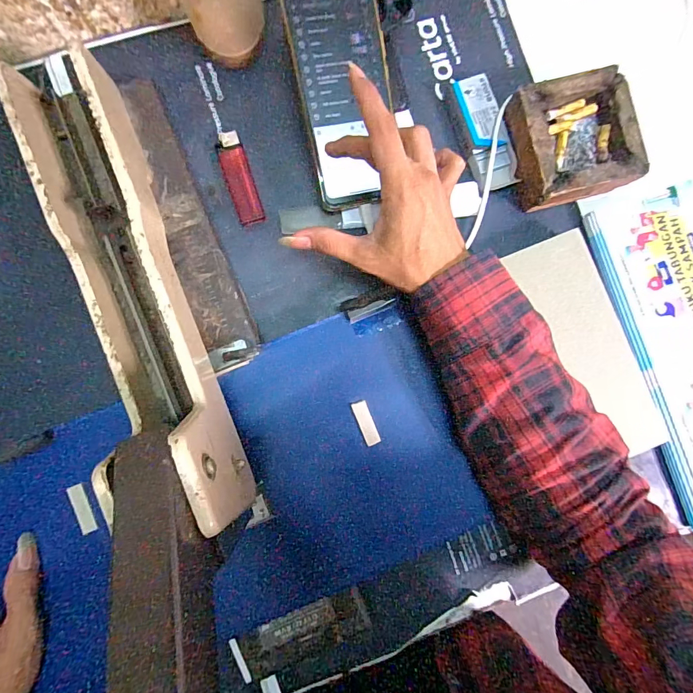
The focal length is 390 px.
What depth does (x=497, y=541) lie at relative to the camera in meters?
0.354

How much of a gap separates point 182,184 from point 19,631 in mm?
359

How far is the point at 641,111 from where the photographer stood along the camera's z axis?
375mm

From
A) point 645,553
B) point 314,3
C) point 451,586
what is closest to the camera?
point 645,553

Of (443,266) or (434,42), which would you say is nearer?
(443,266)

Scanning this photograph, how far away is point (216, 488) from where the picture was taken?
206 mm

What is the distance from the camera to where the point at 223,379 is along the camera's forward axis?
1.025ft

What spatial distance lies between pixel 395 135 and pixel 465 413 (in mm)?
205

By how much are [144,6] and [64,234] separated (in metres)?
0.259

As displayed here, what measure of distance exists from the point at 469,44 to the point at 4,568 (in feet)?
1.943

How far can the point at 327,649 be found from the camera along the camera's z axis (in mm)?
338

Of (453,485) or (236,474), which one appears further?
(453,485)

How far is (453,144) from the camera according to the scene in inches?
14.52

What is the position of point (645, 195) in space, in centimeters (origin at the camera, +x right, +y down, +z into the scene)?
(28.2, -14.2, 37.0)

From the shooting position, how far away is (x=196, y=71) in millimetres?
357

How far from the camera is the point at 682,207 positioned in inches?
14.48

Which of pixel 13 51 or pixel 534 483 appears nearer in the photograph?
pixel 534 483

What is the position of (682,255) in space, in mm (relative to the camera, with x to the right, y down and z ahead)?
(313, -85, 365)

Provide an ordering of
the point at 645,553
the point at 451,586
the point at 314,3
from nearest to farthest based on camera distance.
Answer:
the point at 645,553
the point at 314,3
the point at 451,586

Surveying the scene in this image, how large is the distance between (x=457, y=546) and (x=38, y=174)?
427 mm

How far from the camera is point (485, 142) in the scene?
35.8 centimetres

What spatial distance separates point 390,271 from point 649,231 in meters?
0.266

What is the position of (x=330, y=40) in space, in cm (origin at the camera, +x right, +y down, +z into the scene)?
(-1.3, -24.9, 31.9)
